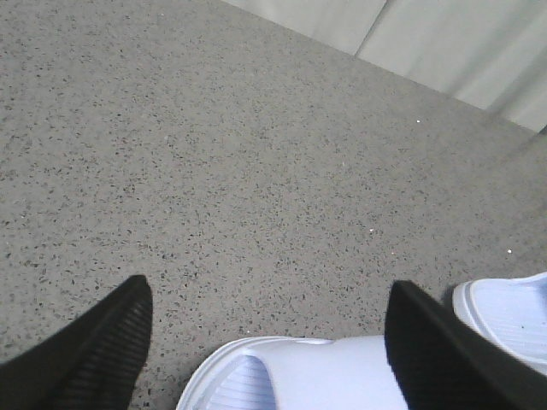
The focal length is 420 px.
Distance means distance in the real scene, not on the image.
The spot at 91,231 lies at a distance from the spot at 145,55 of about 207 millimeters.
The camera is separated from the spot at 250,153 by 387 millimeters.
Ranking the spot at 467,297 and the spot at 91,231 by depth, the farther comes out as the spot at 467,297.
